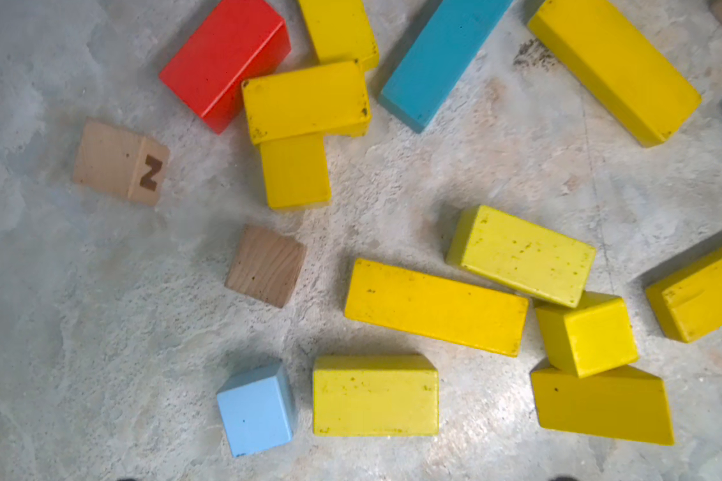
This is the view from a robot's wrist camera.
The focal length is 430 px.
Can you estimate how wide the yellow bar at pixel [399, 300] actually is, in cm? No need to be exact. My estimate is 3 cm.
how wide would u say the plain wooden cube at pixel [268, 263] is
Report lengths in cm. No need to be exact. Around 3 cm across.
What's the spatial distance between the red block at pixel [238, 44] and the plain wooden cube at pixel [268, 263], in cm? No need to be exact. Roughly 10 cm.
What's the physical length of the yellow bar at pixel [399, 300], in cm? No need to be exact. About 9 cm, I think.
The red block — real length, in cm? No need to be exact. 6 cm or so.
distance camera the red block
Report lengths in cm. No need to be exact. Somewhere near 20 cm.
